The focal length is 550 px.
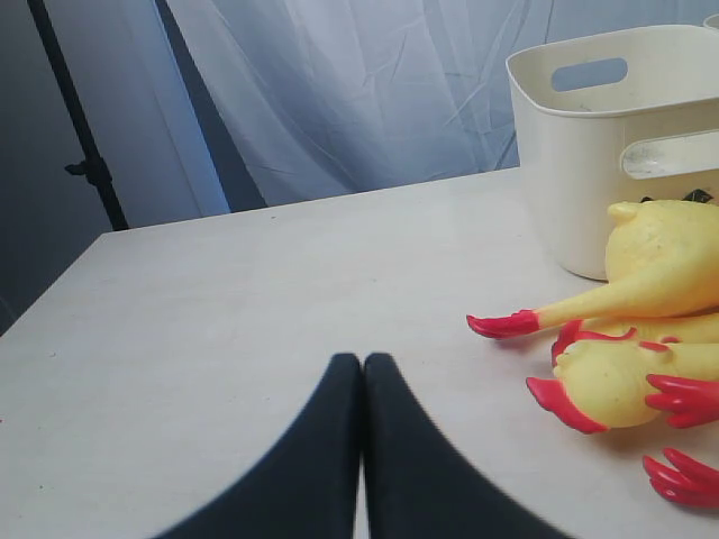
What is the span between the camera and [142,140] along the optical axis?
101.5cm

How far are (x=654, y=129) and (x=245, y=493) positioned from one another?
1.249ft

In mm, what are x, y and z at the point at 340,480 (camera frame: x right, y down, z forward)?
(-2, 30, 72)

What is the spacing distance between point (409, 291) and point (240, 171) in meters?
0.61

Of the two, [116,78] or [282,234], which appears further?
[116,78]

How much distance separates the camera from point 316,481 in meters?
0.07

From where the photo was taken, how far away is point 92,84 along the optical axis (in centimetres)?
95.3

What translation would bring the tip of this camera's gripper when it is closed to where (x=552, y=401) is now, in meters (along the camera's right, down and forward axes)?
(0.104, 0.054, 0.183)

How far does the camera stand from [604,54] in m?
0.57

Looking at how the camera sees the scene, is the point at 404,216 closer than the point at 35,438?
No

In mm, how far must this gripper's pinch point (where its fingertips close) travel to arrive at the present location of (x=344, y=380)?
20

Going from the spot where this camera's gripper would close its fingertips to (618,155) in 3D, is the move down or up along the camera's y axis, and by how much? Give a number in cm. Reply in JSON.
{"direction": "up", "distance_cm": 9.2}

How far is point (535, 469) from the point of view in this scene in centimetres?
31.4

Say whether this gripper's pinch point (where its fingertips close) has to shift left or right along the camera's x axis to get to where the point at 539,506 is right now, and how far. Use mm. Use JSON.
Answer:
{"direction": "right", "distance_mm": 94}

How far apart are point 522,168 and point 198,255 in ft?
1.21

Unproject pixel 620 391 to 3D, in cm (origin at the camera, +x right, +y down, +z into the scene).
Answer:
(13.6, 7.6, 29.0)

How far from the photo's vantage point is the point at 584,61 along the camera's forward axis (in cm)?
57.5

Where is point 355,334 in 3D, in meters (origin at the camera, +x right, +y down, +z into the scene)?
(-0.002, 0.074, 0.453)

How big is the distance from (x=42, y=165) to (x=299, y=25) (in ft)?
1.73

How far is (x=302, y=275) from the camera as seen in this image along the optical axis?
1.812 feet

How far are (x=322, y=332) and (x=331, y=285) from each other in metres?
0.07

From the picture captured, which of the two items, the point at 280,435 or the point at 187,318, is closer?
the point at 280,435

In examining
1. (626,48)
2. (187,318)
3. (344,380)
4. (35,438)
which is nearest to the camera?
(344,380)

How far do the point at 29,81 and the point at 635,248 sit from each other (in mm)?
921

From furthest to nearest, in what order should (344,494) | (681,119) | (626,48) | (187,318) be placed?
1. (626,48)
2. (187,318)
3. (681,119)
4. (344,494)

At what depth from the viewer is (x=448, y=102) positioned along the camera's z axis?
0.80 metres

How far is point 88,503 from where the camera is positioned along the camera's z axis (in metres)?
0.35
